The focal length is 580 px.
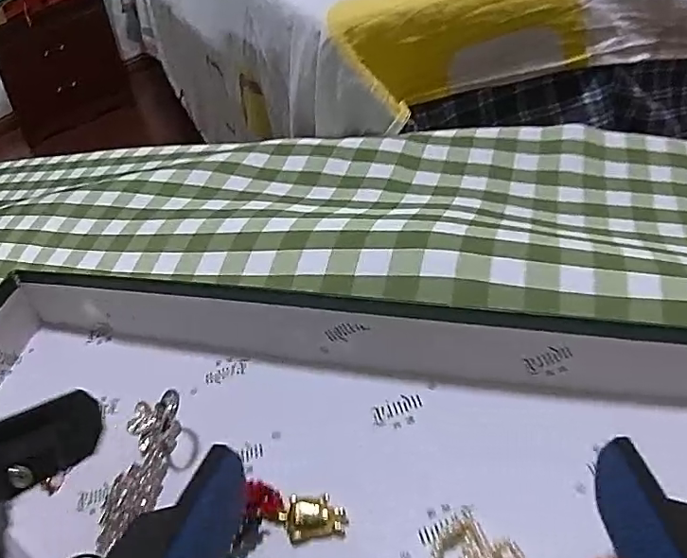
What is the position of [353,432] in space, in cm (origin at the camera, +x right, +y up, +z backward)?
(0.3, -5.4, -19.8)

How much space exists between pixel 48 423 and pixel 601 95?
0.481m

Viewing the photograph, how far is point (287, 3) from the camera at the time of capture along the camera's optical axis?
1.424ft

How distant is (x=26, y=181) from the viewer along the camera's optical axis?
491 mm

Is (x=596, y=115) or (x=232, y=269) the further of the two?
(x=596, y=115)

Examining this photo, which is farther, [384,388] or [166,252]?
[166,252]

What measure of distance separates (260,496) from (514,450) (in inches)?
3.34

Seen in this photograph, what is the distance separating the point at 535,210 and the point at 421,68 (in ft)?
0.521

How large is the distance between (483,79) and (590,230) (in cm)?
19.2

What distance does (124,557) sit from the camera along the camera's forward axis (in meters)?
0.079

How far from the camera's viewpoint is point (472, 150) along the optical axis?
14.13 inches

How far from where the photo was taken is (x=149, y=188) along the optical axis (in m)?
0.366

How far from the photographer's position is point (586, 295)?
21.7 centimetres

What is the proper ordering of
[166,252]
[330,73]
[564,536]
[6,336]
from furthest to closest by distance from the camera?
[330,73]
[166,252]
[6,336]
[564,536]

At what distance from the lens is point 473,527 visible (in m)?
0.162

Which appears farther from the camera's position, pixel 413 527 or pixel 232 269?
pixel 232 269

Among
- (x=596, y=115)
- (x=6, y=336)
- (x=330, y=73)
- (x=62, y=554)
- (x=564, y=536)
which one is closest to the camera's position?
(x=564, y=536)

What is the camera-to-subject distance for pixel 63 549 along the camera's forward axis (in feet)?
0.586

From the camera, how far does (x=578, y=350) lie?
0.181 m

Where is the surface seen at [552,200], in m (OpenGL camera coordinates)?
(0.119, 0.046, -0.317)

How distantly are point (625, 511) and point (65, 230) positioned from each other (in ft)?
1.159

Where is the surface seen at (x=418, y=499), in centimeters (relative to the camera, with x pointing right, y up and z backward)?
(2.3, -7.0, -17.4)

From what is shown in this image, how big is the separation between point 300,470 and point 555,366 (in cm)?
9.5
